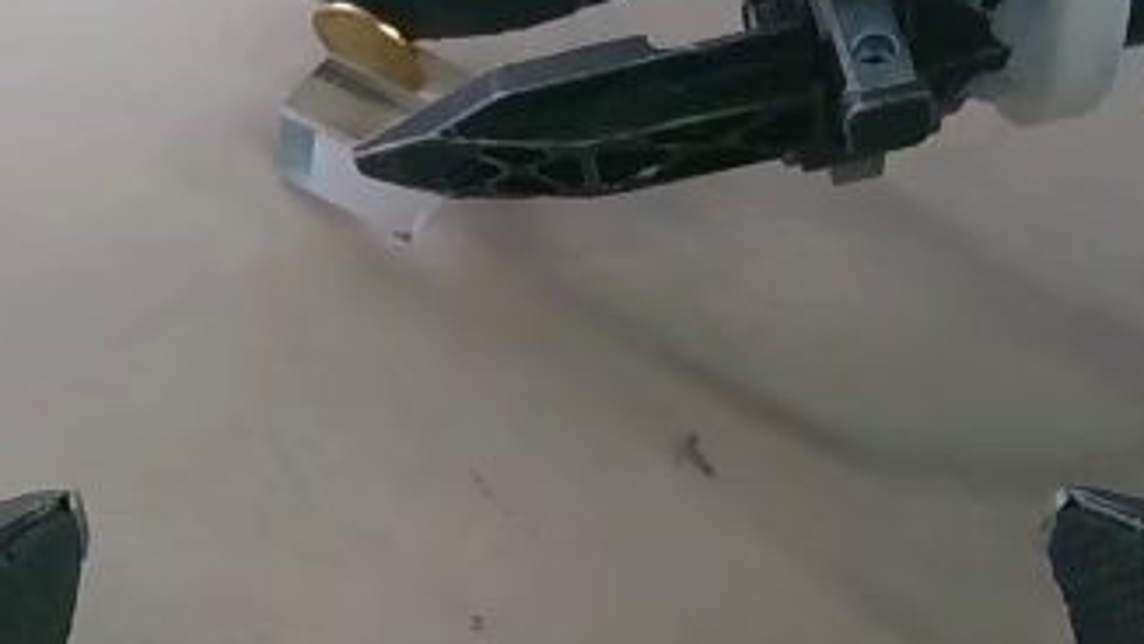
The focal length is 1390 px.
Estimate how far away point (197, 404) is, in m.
0.224
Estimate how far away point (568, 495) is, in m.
0.221
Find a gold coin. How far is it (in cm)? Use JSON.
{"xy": [351, 33], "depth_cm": 24.8}
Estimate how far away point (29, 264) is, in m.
0.235
